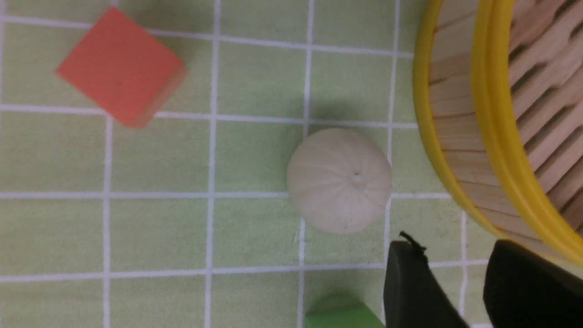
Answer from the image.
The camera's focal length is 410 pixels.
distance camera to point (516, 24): 8.2 inches
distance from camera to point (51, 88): 7.6 inches
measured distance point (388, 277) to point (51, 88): 6.9 inches
